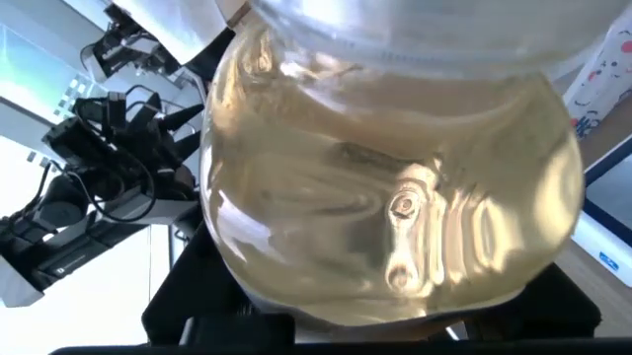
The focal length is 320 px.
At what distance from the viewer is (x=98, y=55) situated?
1.715 meters

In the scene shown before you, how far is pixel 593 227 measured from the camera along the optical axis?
1.029ft

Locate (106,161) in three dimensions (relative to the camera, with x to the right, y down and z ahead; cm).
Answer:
(-35.9, -2.8, 54.8)

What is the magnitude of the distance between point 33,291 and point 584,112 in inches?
36.24

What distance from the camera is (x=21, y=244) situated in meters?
0.572

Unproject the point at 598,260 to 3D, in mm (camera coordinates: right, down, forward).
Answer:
(279, 83, 318)

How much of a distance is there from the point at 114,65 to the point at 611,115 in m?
2.085

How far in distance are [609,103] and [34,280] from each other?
95.2cm

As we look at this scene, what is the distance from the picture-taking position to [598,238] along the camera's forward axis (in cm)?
31.1

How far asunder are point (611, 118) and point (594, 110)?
1.15 inches

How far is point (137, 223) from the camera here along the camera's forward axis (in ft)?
1.957

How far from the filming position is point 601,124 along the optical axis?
0.387m

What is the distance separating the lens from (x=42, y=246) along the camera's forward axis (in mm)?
593

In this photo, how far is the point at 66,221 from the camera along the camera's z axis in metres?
0.567

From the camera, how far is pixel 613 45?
15.70 inches

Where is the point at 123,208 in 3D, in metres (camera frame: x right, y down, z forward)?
(-0.343, 0.056, 0.572)

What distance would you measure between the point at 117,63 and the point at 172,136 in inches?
60.25
